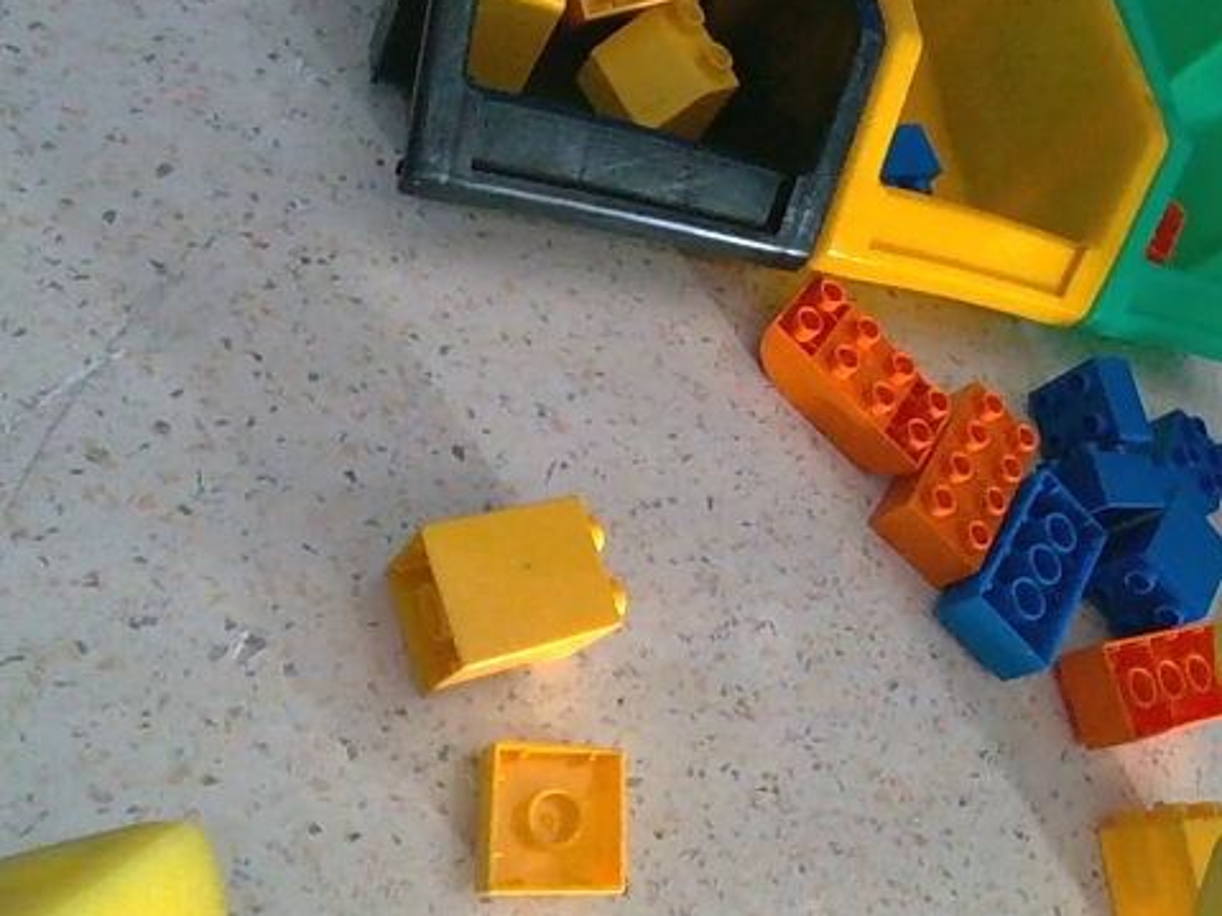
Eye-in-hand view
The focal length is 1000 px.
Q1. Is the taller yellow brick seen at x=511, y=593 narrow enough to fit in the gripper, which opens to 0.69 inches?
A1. No.

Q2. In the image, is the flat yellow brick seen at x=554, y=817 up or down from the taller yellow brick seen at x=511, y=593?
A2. Down.

